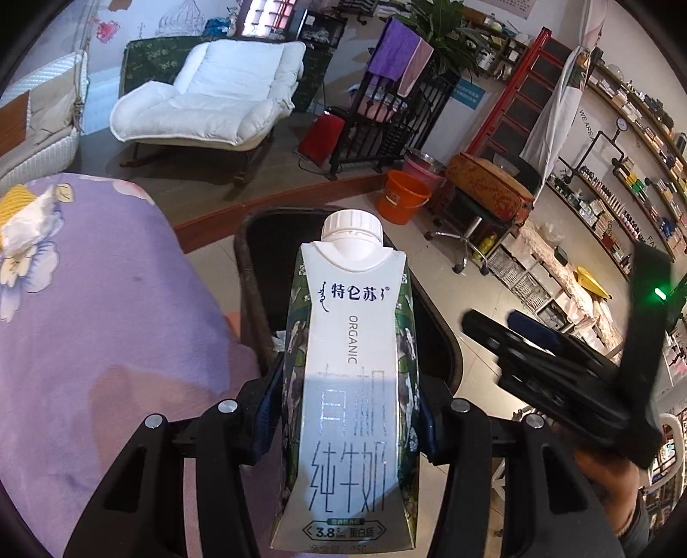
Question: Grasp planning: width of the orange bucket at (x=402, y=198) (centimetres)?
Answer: roughly 24.4 centimetres

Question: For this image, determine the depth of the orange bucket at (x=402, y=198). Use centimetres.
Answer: Depth: 144.8 centimetres.

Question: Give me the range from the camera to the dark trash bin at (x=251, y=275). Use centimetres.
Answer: Close to 23.8 centimetres.

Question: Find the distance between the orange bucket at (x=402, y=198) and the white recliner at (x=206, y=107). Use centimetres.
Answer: 114.8 centimetres

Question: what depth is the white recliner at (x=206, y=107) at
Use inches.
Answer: The camera is 32.4 inches from the white recliner at (x=206, y=107).

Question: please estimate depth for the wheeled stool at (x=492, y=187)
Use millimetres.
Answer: The wheeled stool at (x=492, y=187) sits about 1156 millimetres away.

